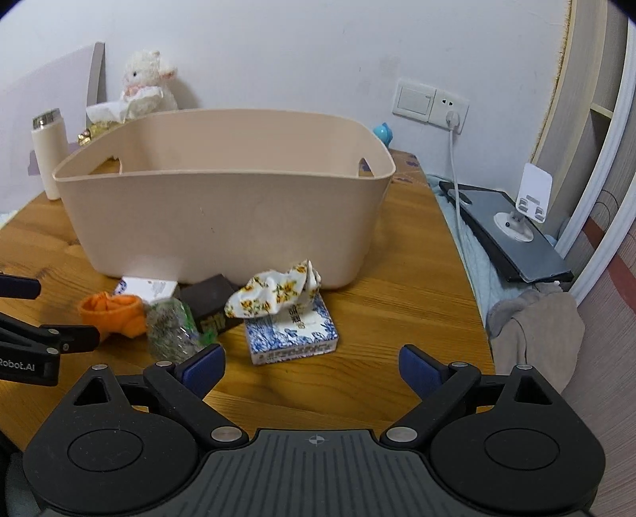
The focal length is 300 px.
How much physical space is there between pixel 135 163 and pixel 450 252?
42.0 cm

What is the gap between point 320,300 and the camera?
23.2 cm

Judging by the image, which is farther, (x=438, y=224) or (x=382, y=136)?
(x=382, y=136)

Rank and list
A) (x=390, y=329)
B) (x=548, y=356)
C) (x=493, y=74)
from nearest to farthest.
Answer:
(x=390, y=329)
(x=548, y=356)
(x=493, y=74)

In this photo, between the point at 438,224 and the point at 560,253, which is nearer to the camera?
the point at 438,224

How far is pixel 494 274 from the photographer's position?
0.462 metres

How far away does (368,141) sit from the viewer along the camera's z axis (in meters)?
0.289

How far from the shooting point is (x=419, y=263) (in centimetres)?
32.0

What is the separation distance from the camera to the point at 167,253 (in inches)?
8.48

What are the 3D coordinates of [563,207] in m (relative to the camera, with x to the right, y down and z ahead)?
(0.688, -0.198, 0.604)

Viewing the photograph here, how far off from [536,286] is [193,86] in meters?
0.859

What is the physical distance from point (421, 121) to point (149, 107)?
2.027ft

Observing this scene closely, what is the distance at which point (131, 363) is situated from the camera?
0.189 m

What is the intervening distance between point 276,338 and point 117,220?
15.4 centimetres

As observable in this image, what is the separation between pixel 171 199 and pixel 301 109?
1.777 ft

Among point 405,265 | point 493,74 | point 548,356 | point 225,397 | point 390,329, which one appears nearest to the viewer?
point 225,397

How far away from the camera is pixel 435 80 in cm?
51.2

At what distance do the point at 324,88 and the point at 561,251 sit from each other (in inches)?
26.19

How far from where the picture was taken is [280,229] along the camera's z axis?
0.206 metres

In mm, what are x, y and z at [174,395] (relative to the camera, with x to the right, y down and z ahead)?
(-39, 32, 70)

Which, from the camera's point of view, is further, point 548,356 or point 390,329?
point 548,356

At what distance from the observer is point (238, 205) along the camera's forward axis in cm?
18.8

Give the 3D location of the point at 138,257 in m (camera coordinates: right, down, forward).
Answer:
(-0.152, -0.018, 0.217)
